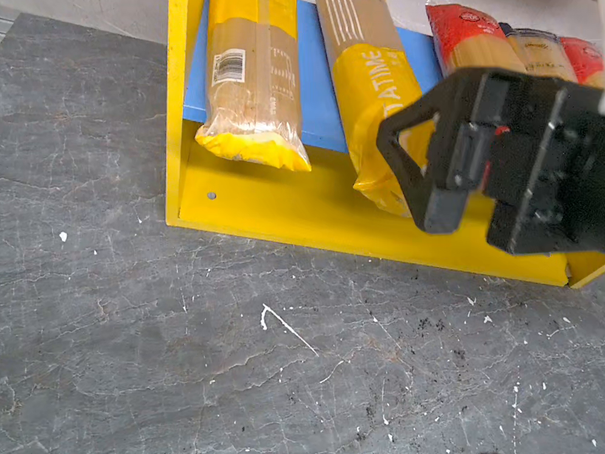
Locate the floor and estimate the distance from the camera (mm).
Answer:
(197, 349), 350 mm

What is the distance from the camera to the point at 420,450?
356 millimetres

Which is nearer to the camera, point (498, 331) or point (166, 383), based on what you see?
point (166, 383)

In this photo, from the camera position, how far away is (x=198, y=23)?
1.169ft

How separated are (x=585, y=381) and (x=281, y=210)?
371 millimetres

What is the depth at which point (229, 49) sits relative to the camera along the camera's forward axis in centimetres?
31.0

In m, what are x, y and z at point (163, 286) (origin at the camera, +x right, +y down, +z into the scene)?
(-0.133, 0.053, 0.375)

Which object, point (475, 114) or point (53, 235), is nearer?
point (475, 114)

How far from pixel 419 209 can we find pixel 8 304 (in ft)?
1.101

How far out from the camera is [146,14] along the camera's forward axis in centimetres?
57.9

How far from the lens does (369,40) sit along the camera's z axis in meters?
0.372

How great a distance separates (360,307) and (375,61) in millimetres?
218

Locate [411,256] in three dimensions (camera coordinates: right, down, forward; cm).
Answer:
(12.2, 3.3, 47.5)

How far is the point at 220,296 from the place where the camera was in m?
0.386

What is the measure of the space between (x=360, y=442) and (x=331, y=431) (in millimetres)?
26

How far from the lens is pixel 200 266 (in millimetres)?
398

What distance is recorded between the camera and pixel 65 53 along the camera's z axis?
1.700ft

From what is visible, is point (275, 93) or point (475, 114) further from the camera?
point (275, 93)
